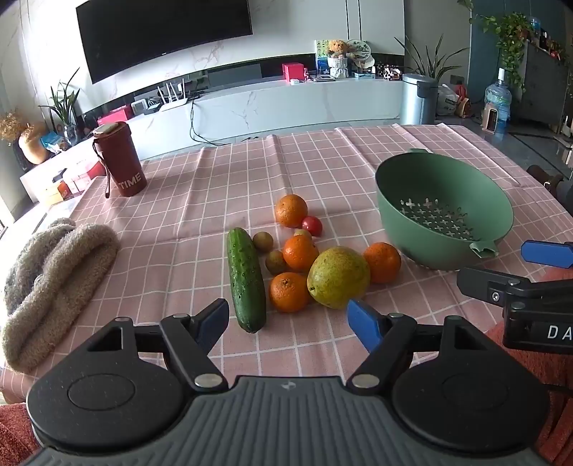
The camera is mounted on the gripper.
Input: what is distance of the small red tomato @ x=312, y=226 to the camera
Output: 35.0 cm.
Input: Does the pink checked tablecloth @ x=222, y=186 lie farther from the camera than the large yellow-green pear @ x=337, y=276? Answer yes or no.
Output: Yes.
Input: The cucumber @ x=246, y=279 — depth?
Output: 27.7 cm.
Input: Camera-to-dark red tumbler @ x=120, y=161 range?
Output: 45.3 cm.
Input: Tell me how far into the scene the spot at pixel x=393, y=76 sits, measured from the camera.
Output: 157.8 cm.
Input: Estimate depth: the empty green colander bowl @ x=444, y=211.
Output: 37.3 cm.
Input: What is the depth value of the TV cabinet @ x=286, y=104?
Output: 160.5 cm.
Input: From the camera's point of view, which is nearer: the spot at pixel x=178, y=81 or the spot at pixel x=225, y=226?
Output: The spot at pixel x=225, y=226.
